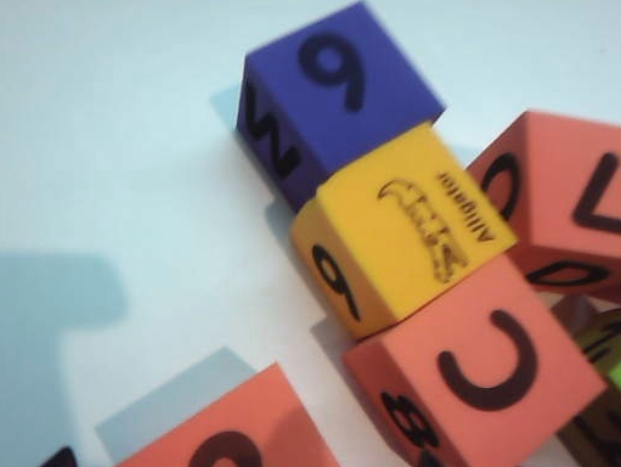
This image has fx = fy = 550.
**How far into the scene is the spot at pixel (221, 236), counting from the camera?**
21.2 centimeters.

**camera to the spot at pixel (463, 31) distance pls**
26.8 centimeters.

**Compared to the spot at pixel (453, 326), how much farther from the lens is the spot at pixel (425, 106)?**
2.6 centimeters.

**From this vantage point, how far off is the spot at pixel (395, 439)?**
19.9 centimeters.

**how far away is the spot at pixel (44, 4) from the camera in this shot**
23.1 centimeters.

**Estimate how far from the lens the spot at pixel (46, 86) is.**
21.9 centimeters.

